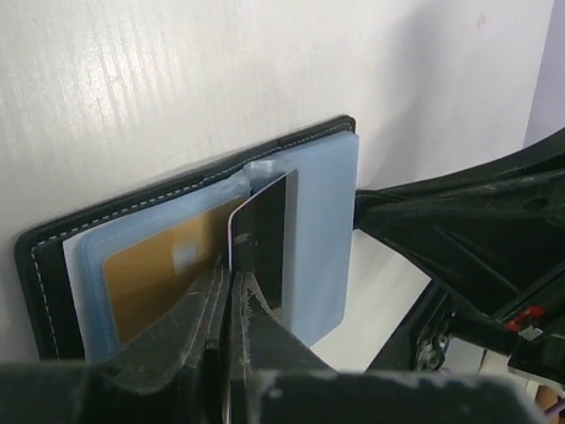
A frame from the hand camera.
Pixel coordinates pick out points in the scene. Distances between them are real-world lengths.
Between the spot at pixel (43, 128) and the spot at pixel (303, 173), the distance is 96 mm.
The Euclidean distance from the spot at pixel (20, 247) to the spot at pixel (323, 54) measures 135 mm.
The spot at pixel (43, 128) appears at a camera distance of 103 mm.
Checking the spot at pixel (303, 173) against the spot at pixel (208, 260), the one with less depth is the spot at pixel (208, 260).
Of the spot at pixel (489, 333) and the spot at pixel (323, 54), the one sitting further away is the spot at pixel (489, 333).
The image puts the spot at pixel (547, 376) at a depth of 409 mm.
